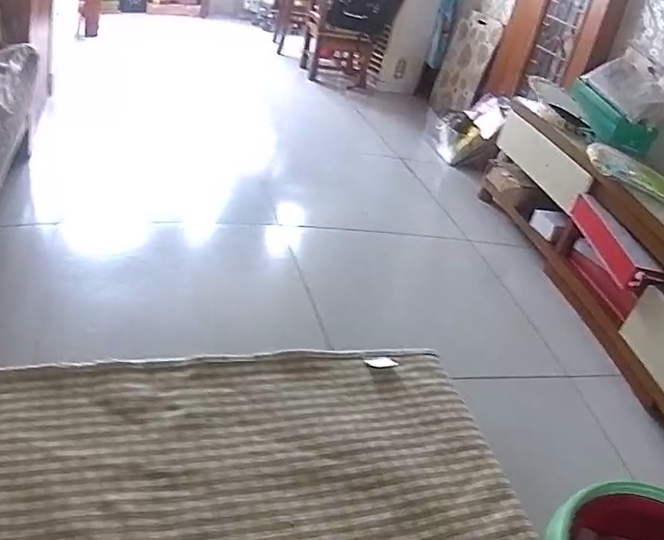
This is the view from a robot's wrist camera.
Distance of point 155,211 from the lens?
a. 5.20 metres
b. 2.85 metres
c. 1.56 metres
d. 9.50 metres

c. 1.56 metres

What's the additional depth of point 583,110 compared with point 84,275?
a. 0.59 metres
b. 1.19 metres

a. 0.59 metres

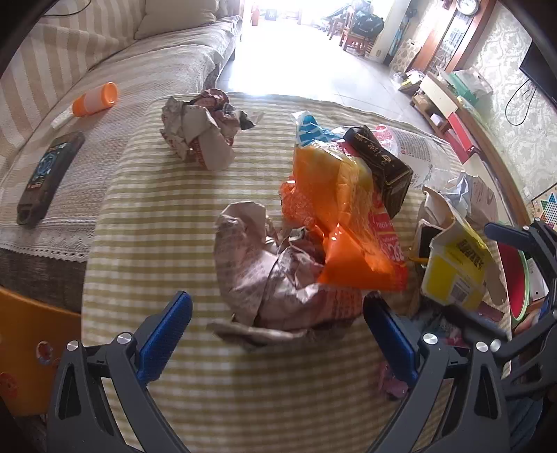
Distance of point 245,95 from the lens?
a. 0.24 metres
b. 0.39 metres
c. 0.15 metres
d. 0.62 metres

a. 0.24 metres

